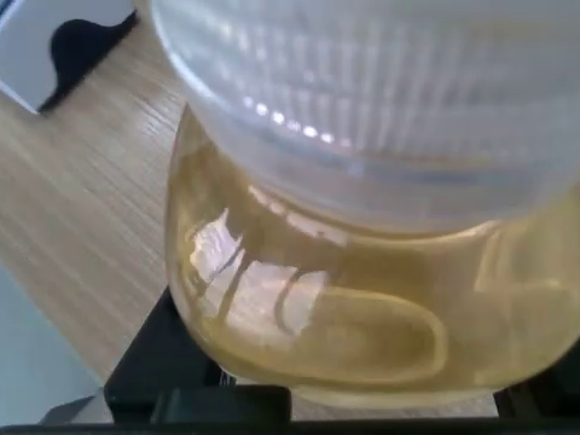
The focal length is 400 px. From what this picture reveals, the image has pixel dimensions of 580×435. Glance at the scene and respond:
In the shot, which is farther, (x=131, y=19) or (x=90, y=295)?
(x=131, y=19)

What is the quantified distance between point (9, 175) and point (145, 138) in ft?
0.345

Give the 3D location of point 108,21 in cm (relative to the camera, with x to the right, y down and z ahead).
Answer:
(-13.2, -14.4, 29.4)

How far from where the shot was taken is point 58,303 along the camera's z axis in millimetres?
245

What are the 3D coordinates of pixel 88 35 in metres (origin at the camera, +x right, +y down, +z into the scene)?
(-0.145, -0.132, 0.292)

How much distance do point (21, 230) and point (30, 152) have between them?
0.204 feet

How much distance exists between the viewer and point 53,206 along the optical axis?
274mm

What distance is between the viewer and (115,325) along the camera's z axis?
0.756 feet

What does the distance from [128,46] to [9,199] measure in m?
0.146

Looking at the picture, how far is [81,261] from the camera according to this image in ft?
0.827

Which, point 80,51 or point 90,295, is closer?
point 90,295

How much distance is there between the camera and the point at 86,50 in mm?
297

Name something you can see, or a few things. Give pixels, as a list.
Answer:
- bottle [388, 266]

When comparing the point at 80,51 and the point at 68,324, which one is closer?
the point at 68,324

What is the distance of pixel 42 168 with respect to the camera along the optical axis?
0.946 feet

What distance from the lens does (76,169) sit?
28.1cm

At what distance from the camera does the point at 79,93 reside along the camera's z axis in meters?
0.312

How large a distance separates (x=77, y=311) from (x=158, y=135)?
0.123m
